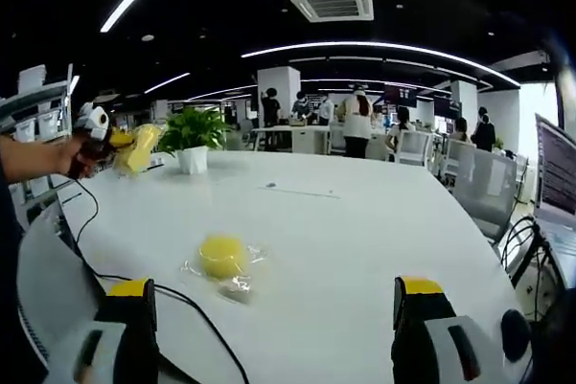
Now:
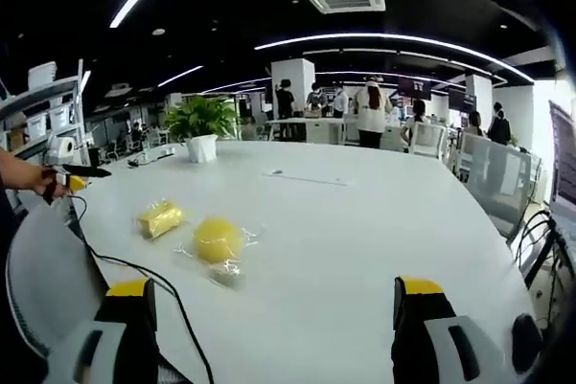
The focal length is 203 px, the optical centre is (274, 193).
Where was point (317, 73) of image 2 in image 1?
[303, 80]
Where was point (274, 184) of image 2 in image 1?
[270, 198]
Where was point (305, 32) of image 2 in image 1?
[292, 40]
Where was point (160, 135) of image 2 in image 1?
hidden
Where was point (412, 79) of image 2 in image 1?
[398, 87]
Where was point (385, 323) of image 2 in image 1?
[385, 323]
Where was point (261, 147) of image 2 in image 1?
[251, 159]
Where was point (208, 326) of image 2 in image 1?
[228, 341]
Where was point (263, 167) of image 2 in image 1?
[256, 179]
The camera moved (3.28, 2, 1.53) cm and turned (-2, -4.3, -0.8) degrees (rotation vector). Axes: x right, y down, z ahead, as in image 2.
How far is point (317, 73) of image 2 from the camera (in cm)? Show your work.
In image 1: (303, 80)
Lens distortion: too large to triangulate
Depth by eye ≈ 525.3 cm
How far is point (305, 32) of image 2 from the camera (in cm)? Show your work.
In image 1: (292, 40)
Lens distortion: too large to triangulate
Depth by eye ≈ 302.4 cm
